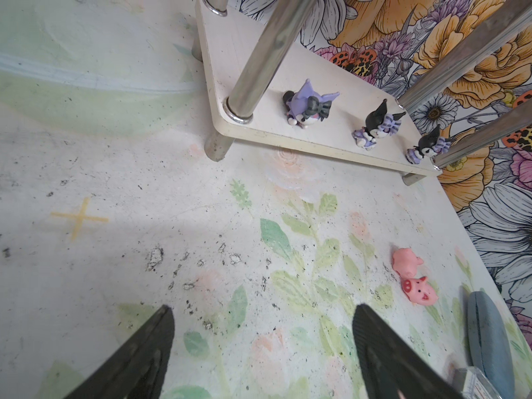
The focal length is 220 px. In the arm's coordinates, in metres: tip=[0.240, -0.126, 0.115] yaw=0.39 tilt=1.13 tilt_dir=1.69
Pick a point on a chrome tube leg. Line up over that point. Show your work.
Chrome tube leg: at (262, 59)
Spot straight below the gripper: (192, 336)
Gap right in the picture ≈ -0.011 m, after correcting for the viewing angle (in raw pixels, the point is right of the landing spot)
Gap up in the picture ≈ 0.160 m
Picture right, in the arm's axes = (cos(yaw), sin(yaw)) = (cos(0.39), sin(0.39)) = (0.925, 0.380)
Picture up, in the arm's axes = (-sin(yaw), cos(yaw)) = (-0.380, 0.925)
Move = gap right · picture right + gap up · picture up = -0.011 · (0.925, 0.380) + 0.160 · (-0.380, 0.925) = (-0.071, 0.144) m
Goal = tip + move = (0.240, -0.126) + (-0.071, 0.144) = (0.169, 0.018) m
Distance to move = √((-0.071)² + 0.144²) = 0.161 m
Lined up to begin with (within 0.02 m)? 0.161 ≥ 0.02, so no
